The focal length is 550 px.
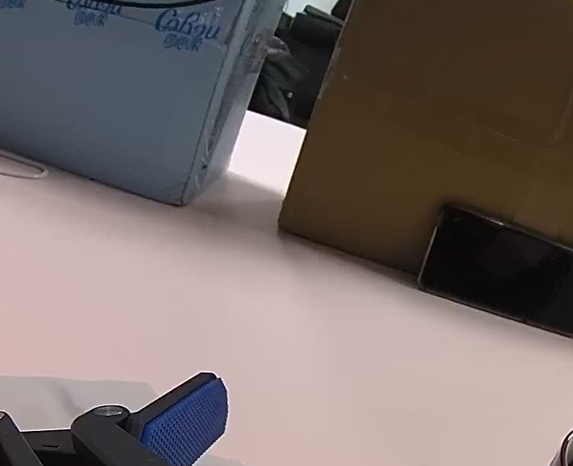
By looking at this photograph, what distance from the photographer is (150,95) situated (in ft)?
1.44

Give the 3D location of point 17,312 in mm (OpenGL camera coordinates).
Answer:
(-140, -39, -254)

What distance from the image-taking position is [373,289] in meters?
0.43

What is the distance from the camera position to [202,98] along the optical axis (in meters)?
0.44

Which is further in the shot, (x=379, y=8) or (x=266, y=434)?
(x=379, y=8)

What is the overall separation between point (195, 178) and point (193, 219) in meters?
0.04

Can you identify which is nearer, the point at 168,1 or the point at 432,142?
the point at 168,1

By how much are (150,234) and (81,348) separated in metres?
0.16

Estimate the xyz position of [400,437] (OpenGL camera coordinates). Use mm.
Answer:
(54, -102, -254)

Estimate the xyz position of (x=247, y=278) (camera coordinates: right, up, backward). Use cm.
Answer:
(-2.7, -3.1, -38.0)

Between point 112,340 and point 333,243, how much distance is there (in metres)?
0.27

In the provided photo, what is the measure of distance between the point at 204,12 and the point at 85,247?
20.8 cm

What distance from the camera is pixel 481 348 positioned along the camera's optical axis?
380 millimetres

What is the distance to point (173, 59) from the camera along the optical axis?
1.410ft

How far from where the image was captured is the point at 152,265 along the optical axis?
13.99 inches

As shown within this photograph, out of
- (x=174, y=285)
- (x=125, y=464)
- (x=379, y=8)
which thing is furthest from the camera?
(x=379, y=8)

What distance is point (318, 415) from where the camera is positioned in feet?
0.84

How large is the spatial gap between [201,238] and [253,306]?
0.10 metres

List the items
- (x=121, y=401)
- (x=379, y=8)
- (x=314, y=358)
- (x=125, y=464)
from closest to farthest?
(x=125, y=464), (x=121, y=401), (x=314, y=358), (x=379, y=8)

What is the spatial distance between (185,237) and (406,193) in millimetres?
192

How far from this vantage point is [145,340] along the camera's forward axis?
0.893 ft

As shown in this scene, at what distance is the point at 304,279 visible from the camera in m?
0.41

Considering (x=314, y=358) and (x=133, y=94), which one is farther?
(x=133, y=94)
